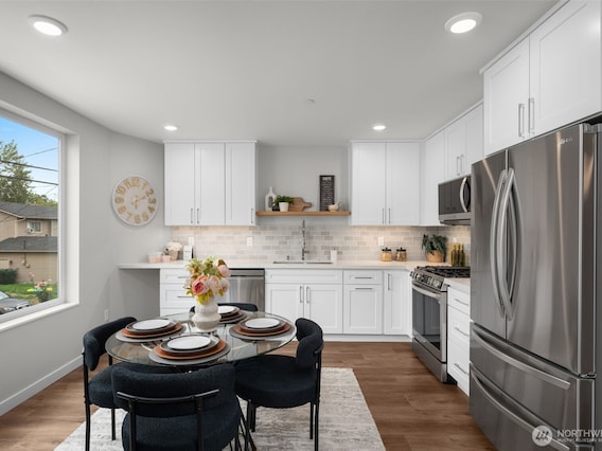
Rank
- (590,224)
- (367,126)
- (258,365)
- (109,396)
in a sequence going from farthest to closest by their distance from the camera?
(367,126) → (258,365) → (109,396) → (590,224)

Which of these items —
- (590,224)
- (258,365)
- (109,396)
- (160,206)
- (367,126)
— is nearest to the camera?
(590,224)

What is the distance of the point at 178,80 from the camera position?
2.65 metres

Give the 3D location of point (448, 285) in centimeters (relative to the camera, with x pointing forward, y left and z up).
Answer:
(310, -130, -53)

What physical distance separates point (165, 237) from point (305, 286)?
2.09 m

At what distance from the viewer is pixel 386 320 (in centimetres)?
424

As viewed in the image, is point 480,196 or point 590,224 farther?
point 480,196

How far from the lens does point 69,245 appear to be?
3.43m

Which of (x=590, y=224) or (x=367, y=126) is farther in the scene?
(x=367, y=126)

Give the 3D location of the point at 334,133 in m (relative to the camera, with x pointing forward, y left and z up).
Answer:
(4.22, -0.40, 1.11)

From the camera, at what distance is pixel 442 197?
11.8ft

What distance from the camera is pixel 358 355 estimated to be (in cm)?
383

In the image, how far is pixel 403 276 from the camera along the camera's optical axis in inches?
166

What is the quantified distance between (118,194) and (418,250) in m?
3.98

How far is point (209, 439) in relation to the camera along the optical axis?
1.53 metres

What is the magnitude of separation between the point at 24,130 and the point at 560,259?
13.0 ft

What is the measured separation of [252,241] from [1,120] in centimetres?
297

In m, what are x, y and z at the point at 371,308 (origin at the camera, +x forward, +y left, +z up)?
(4.24, -0.85, -1.01)

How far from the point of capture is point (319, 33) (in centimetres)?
202

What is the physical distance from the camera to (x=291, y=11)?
181 centimetres

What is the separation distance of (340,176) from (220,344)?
3.50 m

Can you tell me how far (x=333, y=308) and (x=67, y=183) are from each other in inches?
126
